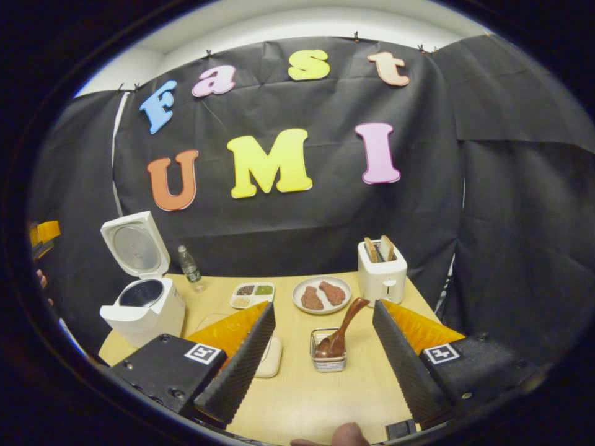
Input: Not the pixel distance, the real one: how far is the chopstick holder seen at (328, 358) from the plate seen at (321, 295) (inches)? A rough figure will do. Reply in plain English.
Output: It comes to 12 inches.
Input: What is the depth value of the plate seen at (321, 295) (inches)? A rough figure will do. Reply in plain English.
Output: Somewhere near 24 inches.
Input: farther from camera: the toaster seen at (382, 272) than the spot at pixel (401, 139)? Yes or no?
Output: no
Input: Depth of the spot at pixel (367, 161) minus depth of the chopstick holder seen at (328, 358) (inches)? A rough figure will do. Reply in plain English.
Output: The spot at pixel (367, 161) sits 17 inches further back.
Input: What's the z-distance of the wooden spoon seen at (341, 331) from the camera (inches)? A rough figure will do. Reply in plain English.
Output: 13 inches.
